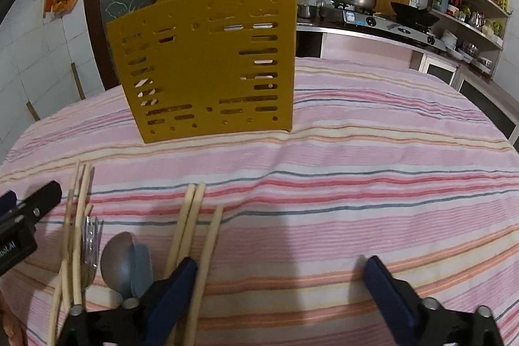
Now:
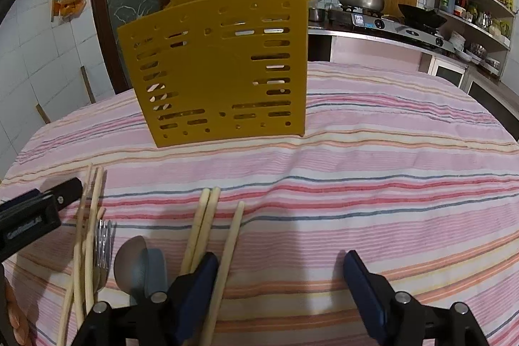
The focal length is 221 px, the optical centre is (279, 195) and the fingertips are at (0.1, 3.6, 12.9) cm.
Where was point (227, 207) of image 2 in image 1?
[213, 202]
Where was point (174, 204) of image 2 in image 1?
[161, 200]
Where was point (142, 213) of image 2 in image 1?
[129, 209]
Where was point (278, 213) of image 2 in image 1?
[264, 208]
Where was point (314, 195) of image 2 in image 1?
[300, 190]
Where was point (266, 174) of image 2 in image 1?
[252, 169]
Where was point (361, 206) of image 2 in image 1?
[348, 200]
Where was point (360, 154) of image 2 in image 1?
[347, 149]
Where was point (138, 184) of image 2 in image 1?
[125, 181]
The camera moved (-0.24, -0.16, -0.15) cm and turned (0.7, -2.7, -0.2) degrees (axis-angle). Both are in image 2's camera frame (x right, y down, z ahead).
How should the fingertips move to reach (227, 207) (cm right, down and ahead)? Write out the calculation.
Same point in image 1: (213, 202)
Lens distortion: small
With the camera's turn undone = (213, 202) rotated by (-0.7, 2.7, 0.2) degrees = (224, 204)
Parallax in x = 224 - 227 = -3 px, too small to triangulate
Estimated depth ≈ 14.1 cm
Right of the camera = (x - centre x) × depth / focal length = (227 - 279) × 14.1 / 221 = -3.3 cm
Down from the camera = (y - centre y) × depth / focal length = (207 - 195) × 14.1 / 221 = 0.8 cm
Offset = (right, down, depth) - fingertips = (-3.3, 0.8, 14.1) - (0.1, 3.6, 12.9) = (-3.4, -2.8, 1.2) cm
Would closing now pinch that exact spot? no
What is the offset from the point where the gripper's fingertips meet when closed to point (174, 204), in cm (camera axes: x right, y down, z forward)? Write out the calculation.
Same point in image 1: (161, 200)
Lens distortion: too large to triangulate
Estimated depth ≈ 14.2 cm
Right of the camera ≈ -7.3 cm
Down from the camera ≈ 0.6 cm
Offset = (right, down, depth) - fingertips = (-7.3, 0.6, 14.2) - (0.1, 3.6, 12.9) = (-7.4, -3.0, 1.3) cm
Would closing now pinch that exact spot? no
